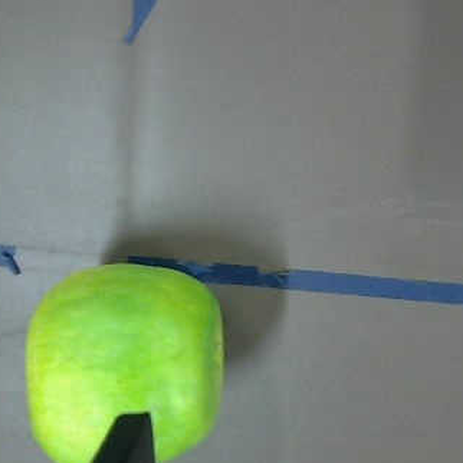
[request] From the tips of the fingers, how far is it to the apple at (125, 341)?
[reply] 110 mm.
